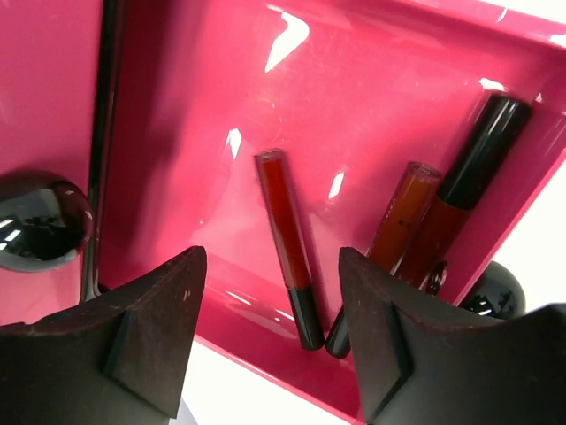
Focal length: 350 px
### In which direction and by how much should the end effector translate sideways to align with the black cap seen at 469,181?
Right 7.6 cm

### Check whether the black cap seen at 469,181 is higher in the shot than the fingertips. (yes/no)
Yes

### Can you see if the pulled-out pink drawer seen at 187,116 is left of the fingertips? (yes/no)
Yes

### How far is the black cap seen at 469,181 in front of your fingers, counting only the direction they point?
Approximately 1.1 cm

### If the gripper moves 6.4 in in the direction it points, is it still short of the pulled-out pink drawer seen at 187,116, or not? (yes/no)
No

